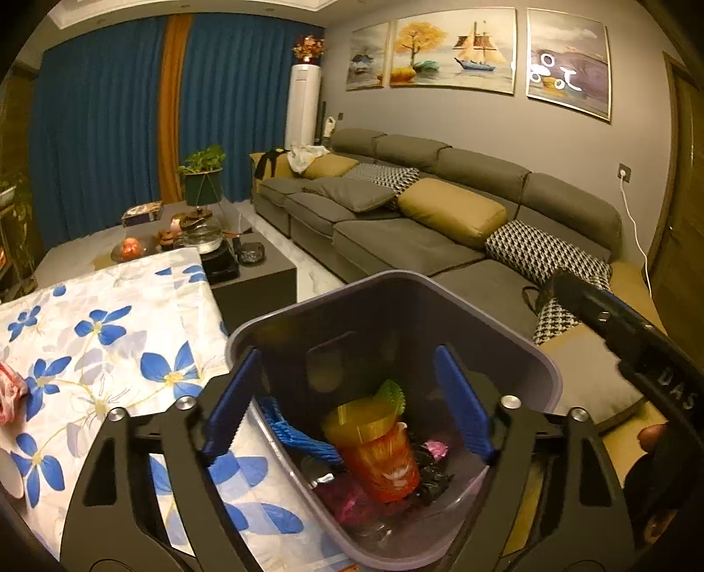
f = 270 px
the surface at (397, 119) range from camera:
2.01 metres
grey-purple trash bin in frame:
YES
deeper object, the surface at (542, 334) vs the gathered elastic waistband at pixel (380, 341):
gathered elastic waistband not visible
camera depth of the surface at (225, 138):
2.48 metres
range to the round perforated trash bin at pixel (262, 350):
no round perforated trash bin in this image
